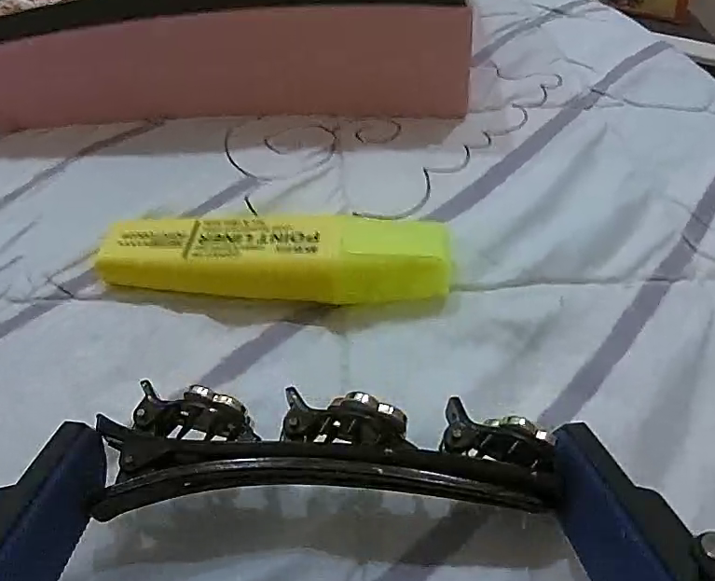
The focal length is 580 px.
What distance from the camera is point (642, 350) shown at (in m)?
0.14

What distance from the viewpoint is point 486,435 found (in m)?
0.11

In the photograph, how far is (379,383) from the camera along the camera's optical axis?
135 millimetres

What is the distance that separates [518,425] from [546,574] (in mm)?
32

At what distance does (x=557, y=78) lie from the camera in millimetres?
230

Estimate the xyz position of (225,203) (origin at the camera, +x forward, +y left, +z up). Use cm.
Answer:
(18.2, 4.3, 2.8)

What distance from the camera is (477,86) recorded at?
8.92 inches

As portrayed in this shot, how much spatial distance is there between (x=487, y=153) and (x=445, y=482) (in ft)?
0.42

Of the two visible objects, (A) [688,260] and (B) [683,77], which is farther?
(B) [683,77]

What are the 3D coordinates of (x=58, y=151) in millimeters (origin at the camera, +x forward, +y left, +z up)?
(212, 124, 58)

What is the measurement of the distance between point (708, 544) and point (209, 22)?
0.697ft

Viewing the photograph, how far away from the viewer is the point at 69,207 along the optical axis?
0.613ft

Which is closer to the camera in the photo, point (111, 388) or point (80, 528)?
point (80, 528)

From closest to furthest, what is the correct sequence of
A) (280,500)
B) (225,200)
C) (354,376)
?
1. (280,500)
2. (354,376)
3. (225,200)

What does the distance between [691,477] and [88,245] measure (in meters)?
0.18

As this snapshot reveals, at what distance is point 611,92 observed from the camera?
0.22 meters

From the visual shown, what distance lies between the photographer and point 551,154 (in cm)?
19.3

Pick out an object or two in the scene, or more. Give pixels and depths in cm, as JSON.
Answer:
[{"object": "black hairband", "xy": [332, 453], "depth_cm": 10.3}]
